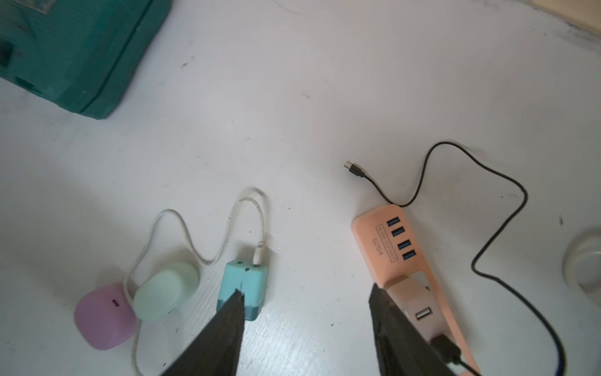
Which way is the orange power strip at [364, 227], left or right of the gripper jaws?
Right!
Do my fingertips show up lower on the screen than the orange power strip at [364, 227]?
Yes.
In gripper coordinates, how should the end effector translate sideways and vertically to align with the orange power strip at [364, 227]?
The gripper should go 5.6 centimeters to the right and 3.8 centimeters down.
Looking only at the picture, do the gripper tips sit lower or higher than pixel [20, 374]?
The gripper tips are higher in the picture.
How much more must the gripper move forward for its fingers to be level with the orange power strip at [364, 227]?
10.3 centimeters more.
